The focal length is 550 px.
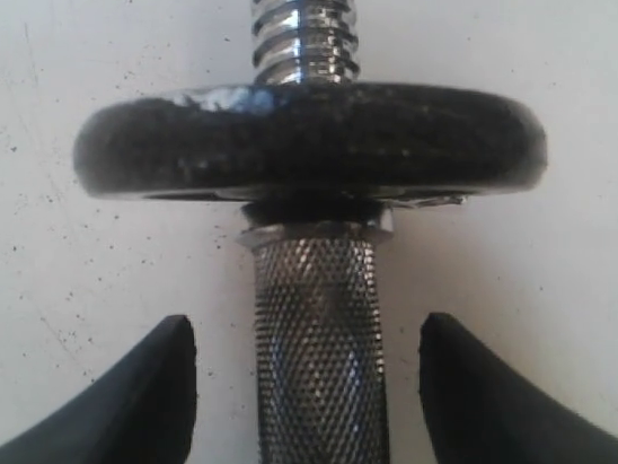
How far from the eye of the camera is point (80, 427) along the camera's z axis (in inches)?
3.05

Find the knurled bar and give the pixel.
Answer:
(318,413)

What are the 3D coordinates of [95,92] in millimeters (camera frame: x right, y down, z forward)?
(-55, -36, 142)

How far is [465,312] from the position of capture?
151 mm

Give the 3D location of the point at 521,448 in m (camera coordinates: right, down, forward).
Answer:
(0.030, 0.030, 0.080)

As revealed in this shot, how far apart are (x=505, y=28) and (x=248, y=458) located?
0.142 m

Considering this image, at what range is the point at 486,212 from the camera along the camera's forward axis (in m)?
0.157

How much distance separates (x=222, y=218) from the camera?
0.442 feet

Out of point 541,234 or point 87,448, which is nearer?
point 87,448

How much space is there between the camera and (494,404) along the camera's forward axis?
3.54 inches

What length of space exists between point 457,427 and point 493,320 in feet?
0.169

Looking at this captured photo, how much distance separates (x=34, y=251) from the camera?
0.130 m

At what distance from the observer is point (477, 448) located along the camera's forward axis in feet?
0.322

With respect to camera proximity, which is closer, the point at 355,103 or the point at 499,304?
the point at 355,103

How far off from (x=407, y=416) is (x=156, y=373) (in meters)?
0.072

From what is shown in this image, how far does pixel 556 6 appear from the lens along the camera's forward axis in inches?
6.81

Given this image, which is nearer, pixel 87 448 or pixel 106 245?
pixel 87 448
